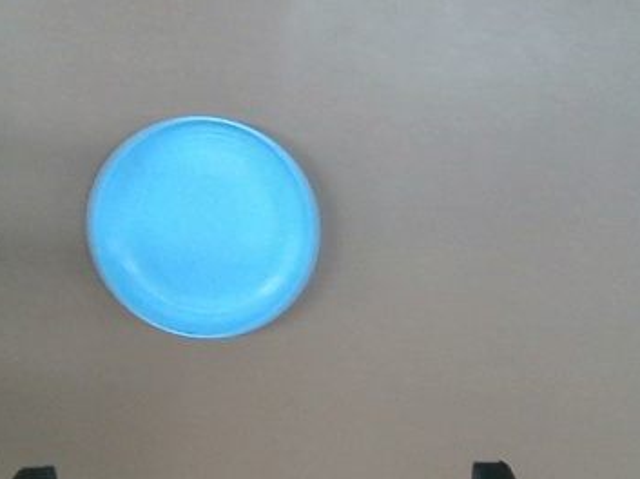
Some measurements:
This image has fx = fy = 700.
The real-world width of the plate at <202, 213> is close to 0.201 metres.
From where the picture was taken, the plate at <202, 213> is about 0.630 metres away.
